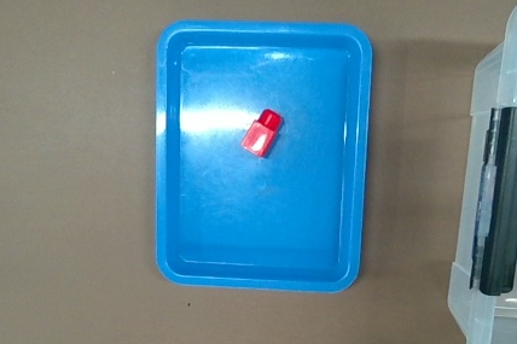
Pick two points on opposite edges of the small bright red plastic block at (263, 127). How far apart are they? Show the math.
Real span ≈ 5.8 cm
Edges: (252, 152), (272, 111)
Span in pixels = √((272 - 252)² + (152 - 111)²) = 46 px
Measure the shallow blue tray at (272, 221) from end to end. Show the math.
Real span ≈ 32.9 cm
Edges: (259, 287), (265, 23)
Span in pixels = √((265 - 259)² + (287 - 23)²) = 264 px
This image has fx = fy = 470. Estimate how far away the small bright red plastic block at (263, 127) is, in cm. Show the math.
Depth = focal length × real span / span in pixels = 470 × 5.8 / 46 = 59.3 cm
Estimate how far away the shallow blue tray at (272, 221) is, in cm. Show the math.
Depth = focal length × real span / span in pixels = 470 × 32.9 / 264 = 58.6 cm
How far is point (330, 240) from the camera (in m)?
0.625
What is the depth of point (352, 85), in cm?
58.3
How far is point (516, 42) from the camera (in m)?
0.424
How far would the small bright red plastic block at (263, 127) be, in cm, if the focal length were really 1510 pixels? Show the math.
Depth = focal length × real span / span in pixels = 1510 × 5.8 / 46 = 190.4 cm
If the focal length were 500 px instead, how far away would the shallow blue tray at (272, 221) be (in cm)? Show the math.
Depth = focal length × real span / span in pixels = 500 × 32.9 / 264 = 62.3 cm
